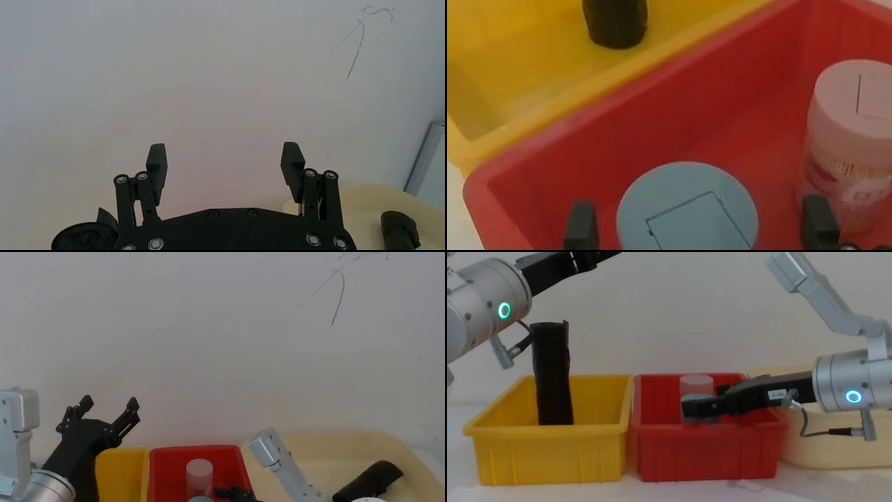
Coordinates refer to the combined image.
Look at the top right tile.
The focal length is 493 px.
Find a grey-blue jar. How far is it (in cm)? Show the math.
Pixel: (688, 228)
Opposite edges: (618, 232), (757, 232)
Span in the image = 757 - 618 = 139 px
Physical span ≈ 4.8 cm
Depth = focal length · physical span / span in the image = 493 · 4.8 / 139 = 17.0 cm
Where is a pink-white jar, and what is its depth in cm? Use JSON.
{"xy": [866, 128], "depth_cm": 20.4}
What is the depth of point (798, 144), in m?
0.302
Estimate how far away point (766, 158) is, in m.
0.295
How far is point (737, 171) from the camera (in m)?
0.289
